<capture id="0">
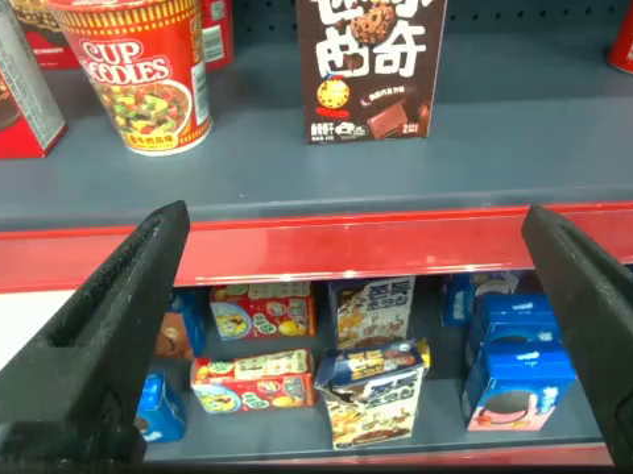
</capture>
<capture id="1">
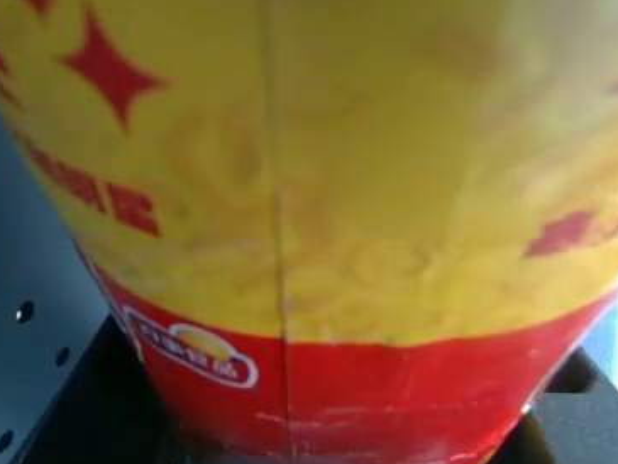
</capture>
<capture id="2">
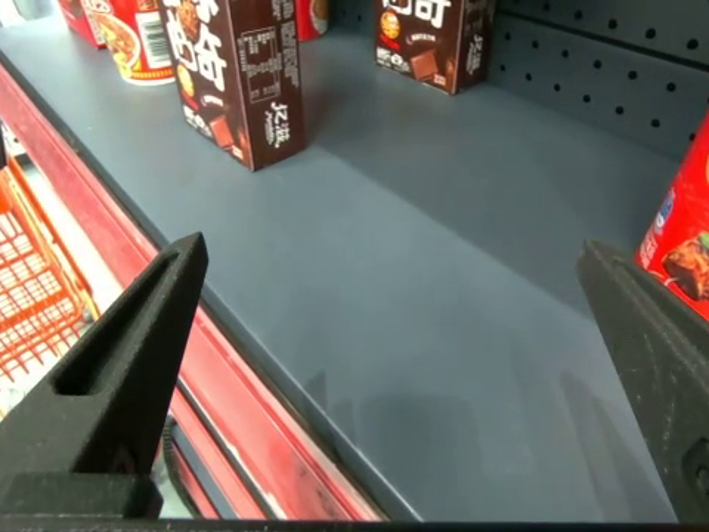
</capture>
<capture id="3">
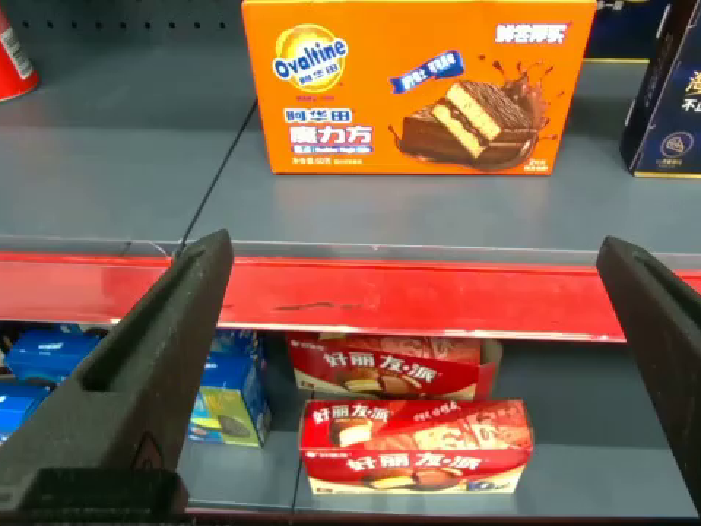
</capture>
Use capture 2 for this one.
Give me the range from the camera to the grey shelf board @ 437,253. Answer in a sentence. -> The depth at the grey shelf board @ 437,253 is 0.276 metres.
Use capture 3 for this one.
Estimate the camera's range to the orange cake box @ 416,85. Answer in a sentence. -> The camera sees the orange cake box @ 416,85 at a depth of 0.275 metres.
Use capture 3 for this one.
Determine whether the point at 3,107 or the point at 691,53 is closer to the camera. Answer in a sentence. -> The nearer to the camera, of the point at 3,107 and the point at 691,53, is the point at 691,53.
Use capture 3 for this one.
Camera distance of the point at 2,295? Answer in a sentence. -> From the lens, the point at 2,295 is about 0.287 metres away.
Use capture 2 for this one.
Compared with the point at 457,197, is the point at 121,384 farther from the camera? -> No
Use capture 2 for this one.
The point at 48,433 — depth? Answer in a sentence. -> The distance from the camera to the point at 48,433 is 0.070 metres.
